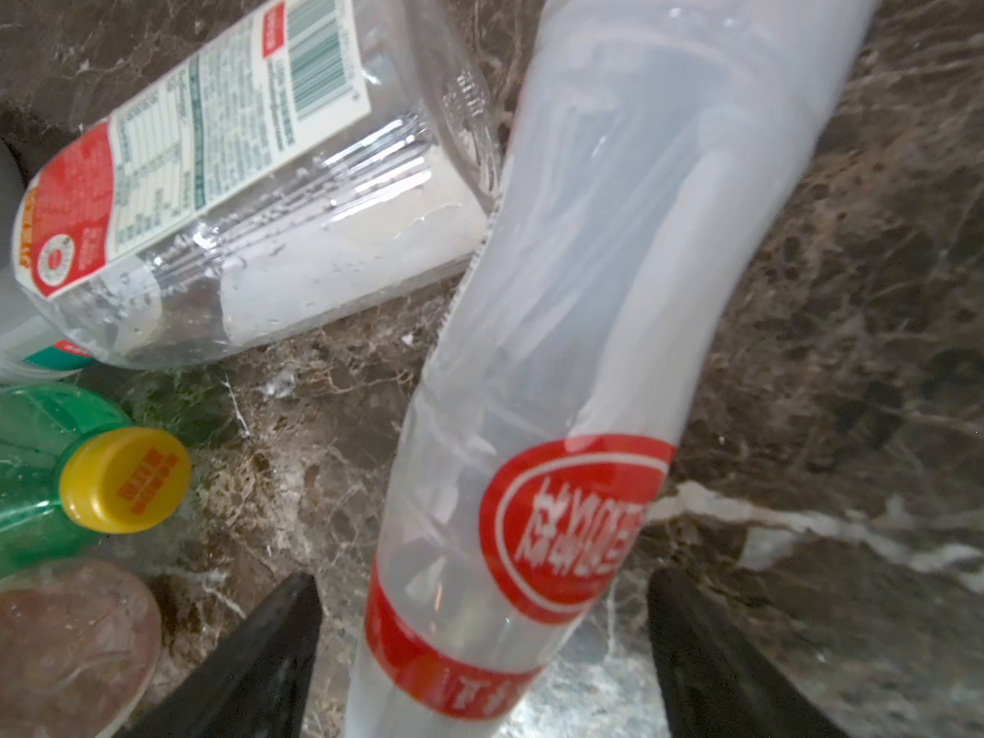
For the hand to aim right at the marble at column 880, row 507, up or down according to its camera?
Up.
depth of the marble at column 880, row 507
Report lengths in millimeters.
95 mm.
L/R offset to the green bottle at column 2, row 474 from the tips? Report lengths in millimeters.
Left by 152 mm.
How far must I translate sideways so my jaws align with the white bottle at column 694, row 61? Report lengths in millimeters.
Right by 34 mm.
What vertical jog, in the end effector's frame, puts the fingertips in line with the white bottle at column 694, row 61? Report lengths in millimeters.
Up by 95 mm.
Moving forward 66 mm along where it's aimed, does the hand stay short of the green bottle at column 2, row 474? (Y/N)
N.
